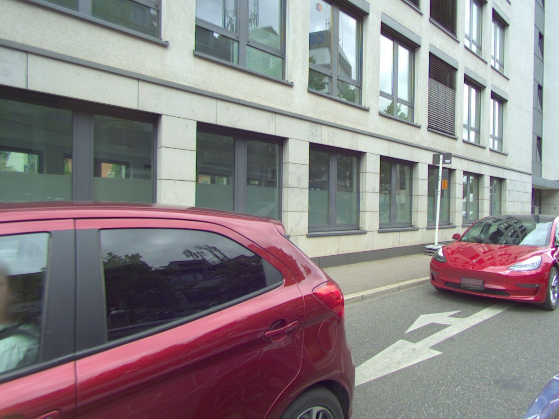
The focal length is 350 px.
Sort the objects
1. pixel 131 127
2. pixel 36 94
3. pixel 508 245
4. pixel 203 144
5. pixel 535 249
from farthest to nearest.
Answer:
pixel 203 144
pixel 131 127
pixel 508 245
pixel 535 249
pixel 36 94

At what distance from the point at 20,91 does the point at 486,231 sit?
28.7 feet

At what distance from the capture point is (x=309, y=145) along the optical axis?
7.61 meters

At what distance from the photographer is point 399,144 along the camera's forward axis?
9.87 metres

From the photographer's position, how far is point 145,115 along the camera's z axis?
556cm

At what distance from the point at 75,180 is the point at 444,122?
11270 mm

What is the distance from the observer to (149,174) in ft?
18.6

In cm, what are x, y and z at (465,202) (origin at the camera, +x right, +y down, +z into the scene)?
(705, -25, 1297)

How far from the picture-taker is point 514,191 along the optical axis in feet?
53.3

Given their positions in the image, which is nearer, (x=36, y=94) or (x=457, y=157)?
(x=36, y=94)

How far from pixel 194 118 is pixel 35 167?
237cm

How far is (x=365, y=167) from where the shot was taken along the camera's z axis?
9038 millimetres

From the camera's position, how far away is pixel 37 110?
620 centimetres

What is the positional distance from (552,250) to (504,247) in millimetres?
642

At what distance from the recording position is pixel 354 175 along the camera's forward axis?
9.22 m

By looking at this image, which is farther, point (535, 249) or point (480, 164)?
point (480, 164)

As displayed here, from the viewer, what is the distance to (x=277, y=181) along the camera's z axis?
745cm

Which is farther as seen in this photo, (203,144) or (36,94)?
(203,144)

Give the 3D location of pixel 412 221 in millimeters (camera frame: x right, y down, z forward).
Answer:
(4173, 354, 10819)

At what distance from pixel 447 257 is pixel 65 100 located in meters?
6.48

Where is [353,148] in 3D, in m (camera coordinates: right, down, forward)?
(1.91, -1.50, 8.84)

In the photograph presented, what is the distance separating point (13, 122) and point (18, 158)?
341cm

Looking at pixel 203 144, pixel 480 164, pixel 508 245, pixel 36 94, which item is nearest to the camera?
pixel 36 94
